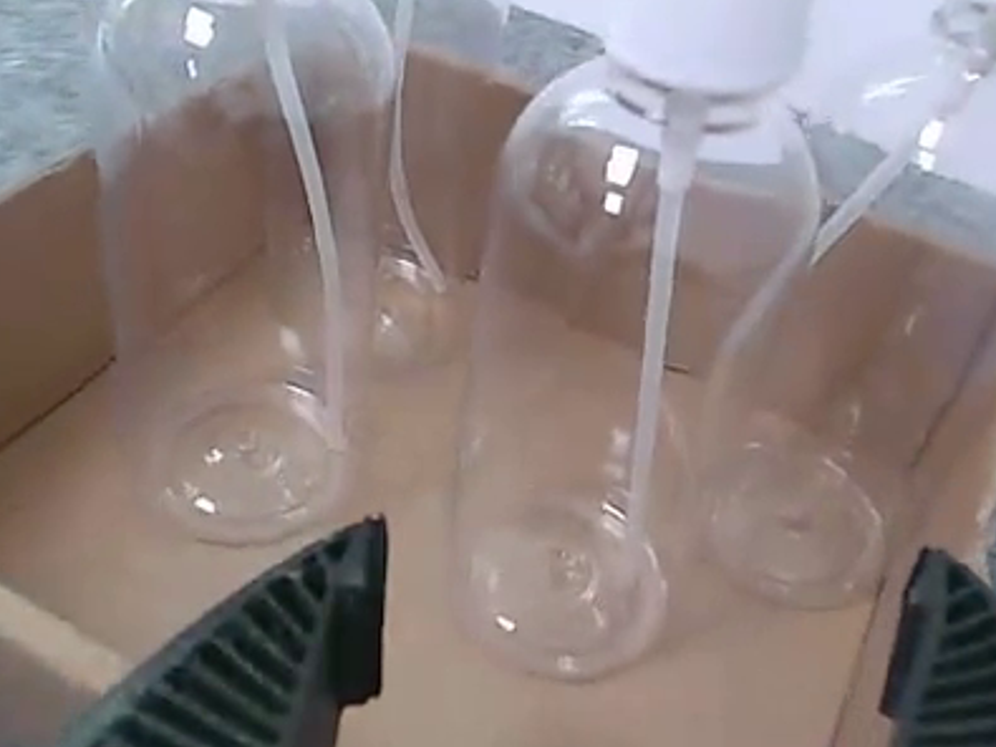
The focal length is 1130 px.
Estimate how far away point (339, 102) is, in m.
0.15
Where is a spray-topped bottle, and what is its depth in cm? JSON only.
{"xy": [654, 218], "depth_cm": 14.2}
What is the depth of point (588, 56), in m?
0.38
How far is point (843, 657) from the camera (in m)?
0.20
